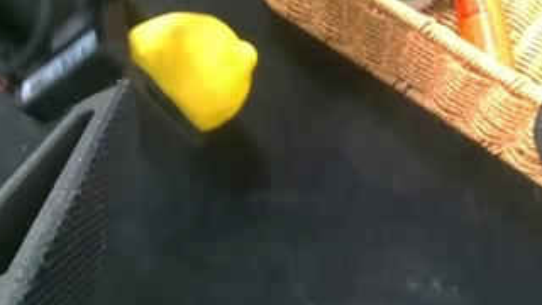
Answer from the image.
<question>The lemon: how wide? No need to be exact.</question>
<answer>around 6 cm</answer>
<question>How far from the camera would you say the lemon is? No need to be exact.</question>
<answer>around 28 cm</answer>
